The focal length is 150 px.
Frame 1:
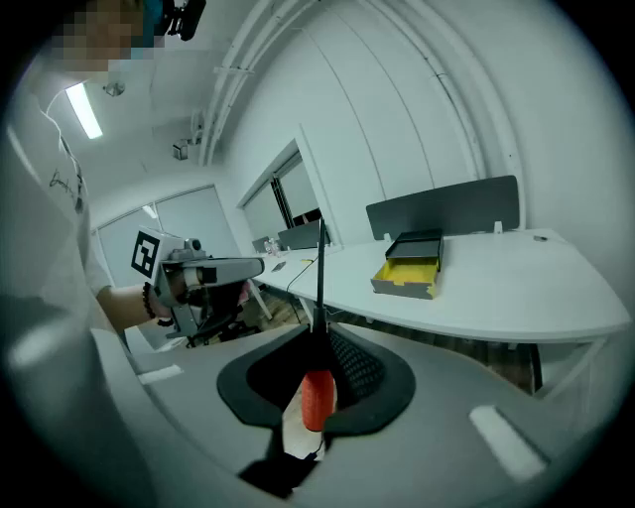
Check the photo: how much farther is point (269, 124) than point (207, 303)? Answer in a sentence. It's 3.5 ft deeper.
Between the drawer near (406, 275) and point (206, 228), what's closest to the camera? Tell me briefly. Should be the drawer near (406, 275).
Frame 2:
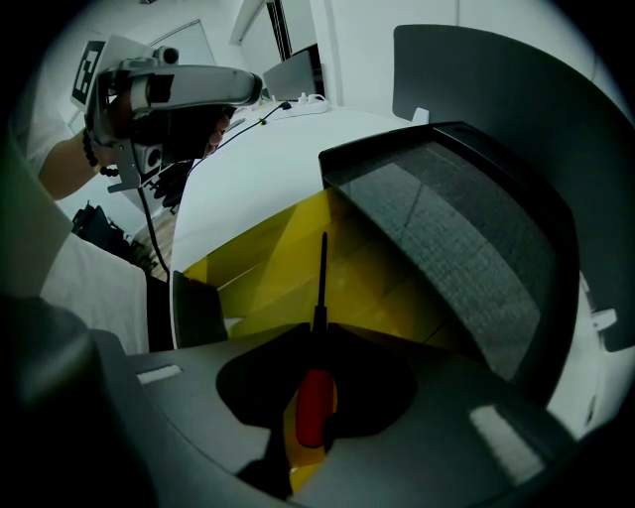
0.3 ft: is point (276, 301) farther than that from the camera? yep
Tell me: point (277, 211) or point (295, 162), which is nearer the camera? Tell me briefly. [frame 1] Point (295, 162), it seems.
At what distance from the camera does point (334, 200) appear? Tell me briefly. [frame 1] Around 3.8 ft.
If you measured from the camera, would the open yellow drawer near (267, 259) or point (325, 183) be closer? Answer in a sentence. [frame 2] Point (325, 183) is the nearer one.
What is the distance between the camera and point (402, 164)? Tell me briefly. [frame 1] Approximately 2.4 ft.
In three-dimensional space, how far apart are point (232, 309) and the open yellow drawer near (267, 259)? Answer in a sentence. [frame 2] It's about 0.2 ft.
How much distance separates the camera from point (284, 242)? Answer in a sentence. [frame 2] It's 0.5 ft away.
